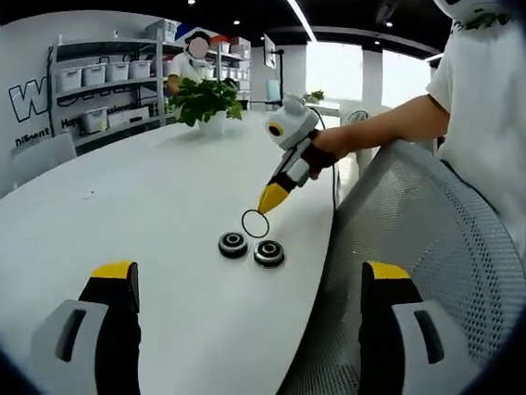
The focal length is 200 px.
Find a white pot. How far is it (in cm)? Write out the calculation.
Position in the image: (213, 126)
Opposite edges: (201, 131), (224, 121)
Size in pixels = √((224 − 201)² + (131 − 121)²) = 25 px
True size ≈ 12.4 cm
Distance from the camera = focal length × true size ÷ size in pixels = 200 × 12.4 ÷ 25 = 99.2 cm
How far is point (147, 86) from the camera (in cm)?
248.3
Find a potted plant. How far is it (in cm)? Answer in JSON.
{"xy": [316, 95], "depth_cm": 423.6}
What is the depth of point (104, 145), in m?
2.017
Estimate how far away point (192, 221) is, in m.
0.345
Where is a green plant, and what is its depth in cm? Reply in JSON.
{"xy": [199, 100], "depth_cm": 82.6}
